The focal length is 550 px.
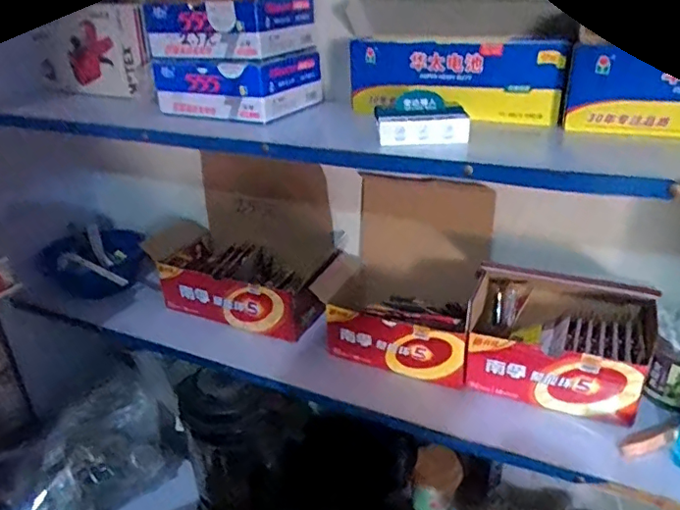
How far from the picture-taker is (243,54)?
0.665 m

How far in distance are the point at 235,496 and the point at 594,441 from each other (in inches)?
20.91

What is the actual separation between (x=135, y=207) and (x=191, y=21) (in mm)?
488

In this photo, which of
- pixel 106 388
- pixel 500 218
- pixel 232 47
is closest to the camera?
pixel 232 47

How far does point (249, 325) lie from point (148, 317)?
0.267 metres

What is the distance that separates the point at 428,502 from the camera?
83.6cm

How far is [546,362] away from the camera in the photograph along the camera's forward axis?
647mm

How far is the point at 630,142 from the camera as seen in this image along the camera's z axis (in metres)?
0.572

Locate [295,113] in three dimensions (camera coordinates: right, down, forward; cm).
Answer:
(-5.8, -18.8, 72.5)

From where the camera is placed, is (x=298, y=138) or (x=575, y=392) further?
(x=298, y=138)

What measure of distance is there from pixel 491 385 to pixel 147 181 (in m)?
0.686

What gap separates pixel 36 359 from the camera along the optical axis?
88.7cm

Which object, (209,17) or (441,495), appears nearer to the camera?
(209,17)

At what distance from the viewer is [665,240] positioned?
681mm

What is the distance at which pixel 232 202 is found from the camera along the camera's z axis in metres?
0.949

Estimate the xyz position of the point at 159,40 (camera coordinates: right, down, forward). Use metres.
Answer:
(-0.238, -0.282, 0.721)

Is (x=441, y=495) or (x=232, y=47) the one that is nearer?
(x=232, y=47)

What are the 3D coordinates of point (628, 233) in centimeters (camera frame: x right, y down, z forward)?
(36.7, -2.7, 69.7)

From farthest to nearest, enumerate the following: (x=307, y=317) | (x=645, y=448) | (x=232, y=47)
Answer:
1. (x=307, y=317)
2. (x=232, y=47)
3. (x=645, y=448)

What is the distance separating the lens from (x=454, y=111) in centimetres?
58.3

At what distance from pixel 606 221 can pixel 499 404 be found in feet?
0.897

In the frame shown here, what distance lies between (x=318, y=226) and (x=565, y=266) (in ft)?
1.472

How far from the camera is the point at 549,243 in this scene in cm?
74.0
